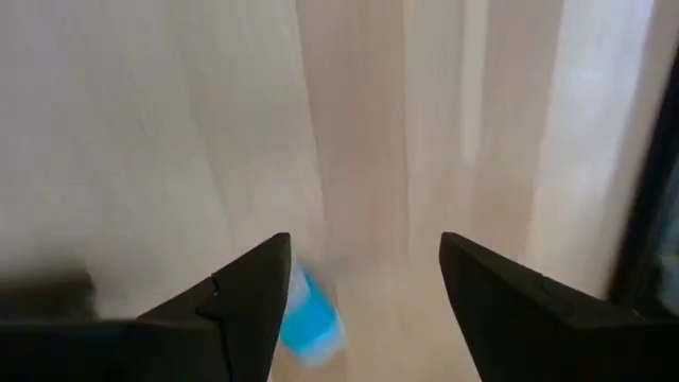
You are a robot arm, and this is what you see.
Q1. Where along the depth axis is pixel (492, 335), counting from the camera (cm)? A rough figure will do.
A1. 8 centimetres.

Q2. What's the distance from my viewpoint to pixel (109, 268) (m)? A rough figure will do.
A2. Maybe 0.15 metres.

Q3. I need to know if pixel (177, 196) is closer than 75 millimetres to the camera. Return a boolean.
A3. false

